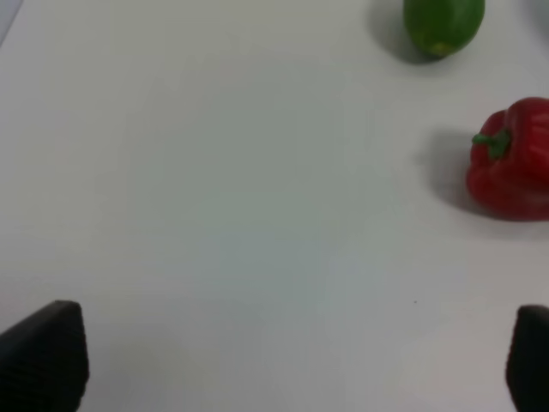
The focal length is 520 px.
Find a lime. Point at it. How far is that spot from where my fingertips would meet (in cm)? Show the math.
Where the fingertips would meet: at (293, 336), depth ≈ 12.4 cm
Lime: at (441, 26), depth ≈ 42.8 cm
Ahead = object depth - fingertip depth = 42.8 - 12.4 = 30.4 cm
Right of the fingertips ≈ 12.9 cm
Down from the fingertips ≈ -17.9 cm
Distance = √(ahead² + right² + down²) = √(30.4² + 12.9² + (-17.9)²) = 37.6 cm
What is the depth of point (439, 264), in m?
0.384
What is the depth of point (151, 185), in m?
0.403
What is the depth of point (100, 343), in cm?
34.9
